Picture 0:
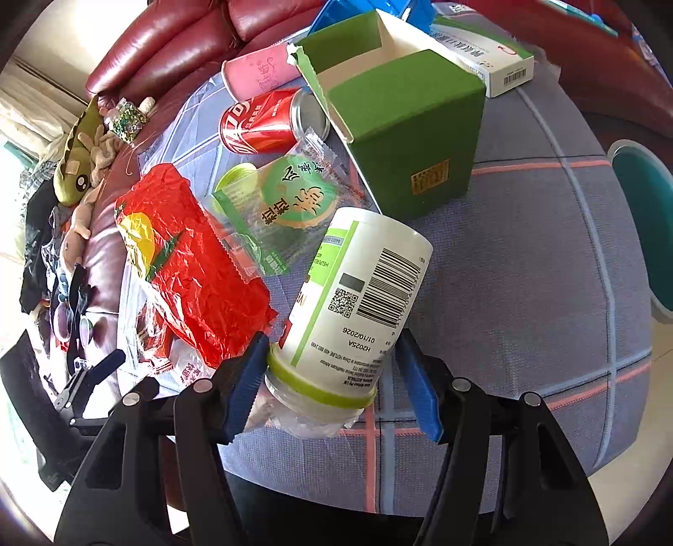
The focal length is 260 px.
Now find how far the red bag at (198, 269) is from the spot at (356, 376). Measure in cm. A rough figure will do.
12
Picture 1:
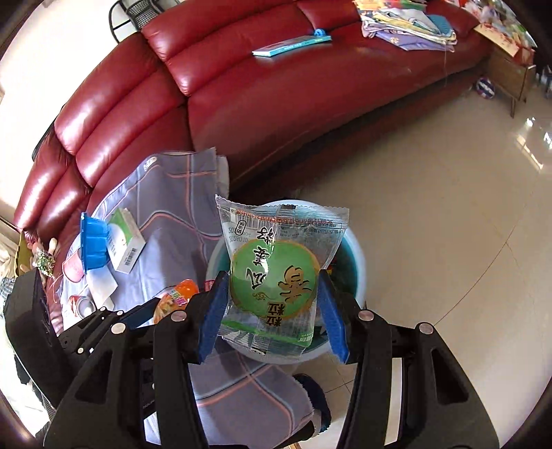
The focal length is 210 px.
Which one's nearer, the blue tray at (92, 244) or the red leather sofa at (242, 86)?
blue tray
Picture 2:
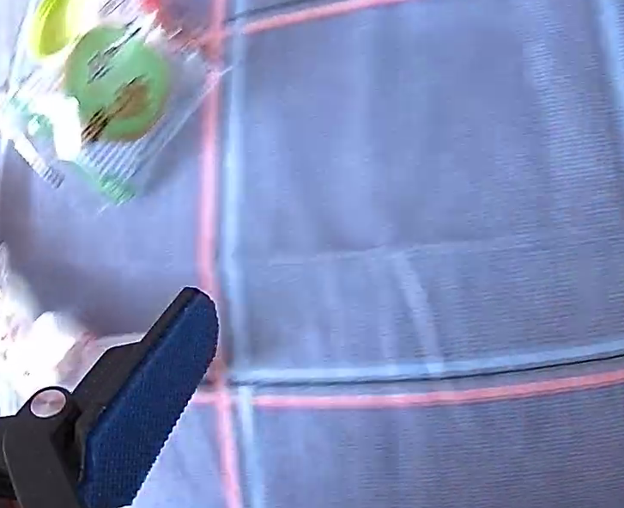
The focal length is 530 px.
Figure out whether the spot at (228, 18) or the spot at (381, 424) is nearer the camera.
spot at (381, 424)
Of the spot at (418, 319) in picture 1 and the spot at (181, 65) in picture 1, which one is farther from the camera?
spot at (181, 65) in picture 1
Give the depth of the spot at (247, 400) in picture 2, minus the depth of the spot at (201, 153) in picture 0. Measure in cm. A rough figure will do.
-8
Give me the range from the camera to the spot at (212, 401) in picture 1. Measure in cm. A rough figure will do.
19
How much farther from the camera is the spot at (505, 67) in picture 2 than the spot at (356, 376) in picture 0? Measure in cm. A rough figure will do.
9
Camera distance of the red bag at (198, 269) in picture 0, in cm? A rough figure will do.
15
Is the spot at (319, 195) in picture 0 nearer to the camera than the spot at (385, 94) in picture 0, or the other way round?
spot at (385, 94) in picture 0
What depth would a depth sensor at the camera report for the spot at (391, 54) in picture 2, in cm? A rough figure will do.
20
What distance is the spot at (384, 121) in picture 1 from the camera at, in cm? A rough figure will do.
59
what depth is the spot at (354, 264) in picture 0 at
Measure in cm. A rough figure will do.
10
